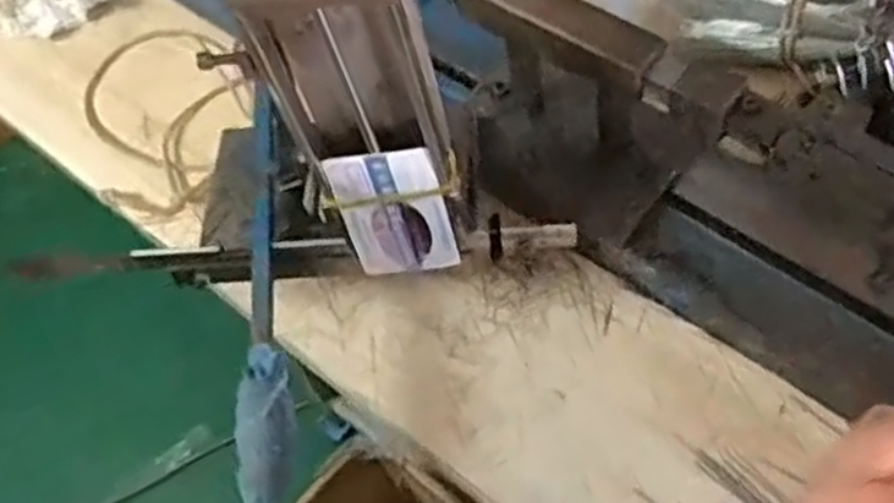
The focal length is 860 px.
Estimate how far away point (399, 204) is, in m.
0.456
